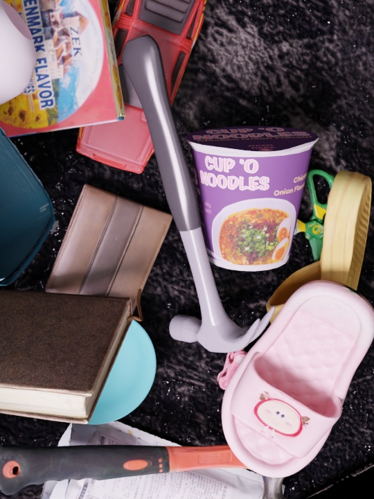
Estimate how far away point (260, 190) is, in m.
0.553
